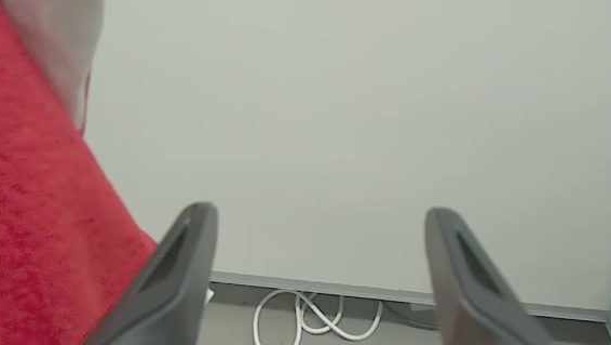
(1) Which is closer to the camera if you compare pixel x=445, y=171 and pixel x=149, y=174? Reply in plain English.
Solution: In the depth comparison of pixel x=445, y=171 and pixel x=149, y=174, the closer one is pixel x=445, y=171.
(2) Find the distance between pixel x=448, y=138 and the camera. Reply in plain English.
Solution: The range from the camera to pixel x=448, y=138 is 63.5 cm.
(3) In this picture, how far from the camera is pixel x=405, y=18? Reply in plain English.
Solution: In camera coordinates, pixel x=405, y=18 has a depth of 59.0 cm.
